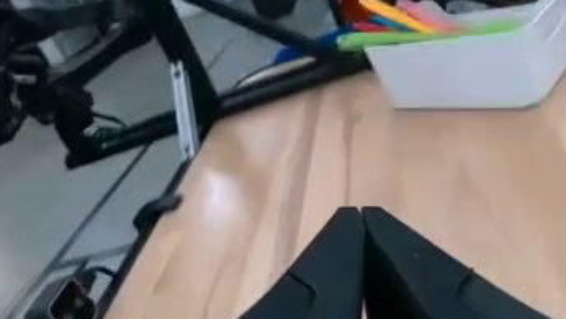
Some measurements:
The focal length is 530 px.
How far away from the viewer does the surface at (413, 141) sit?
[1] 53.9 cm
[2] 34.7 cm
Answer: 1
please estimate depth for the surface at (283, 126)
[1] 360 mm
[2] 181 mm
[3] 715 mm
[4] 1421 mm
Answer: 3
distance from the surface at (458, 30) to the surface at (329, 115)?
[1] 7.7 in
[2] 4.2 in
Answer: 1
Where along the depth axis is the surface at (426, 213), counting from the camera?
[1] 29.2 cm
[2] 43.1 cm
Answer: 2
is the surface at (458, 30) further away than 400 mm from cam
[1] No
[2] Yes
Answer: 2
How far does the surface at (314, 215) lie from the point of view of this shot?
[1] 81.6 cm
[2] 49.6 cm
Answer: 2
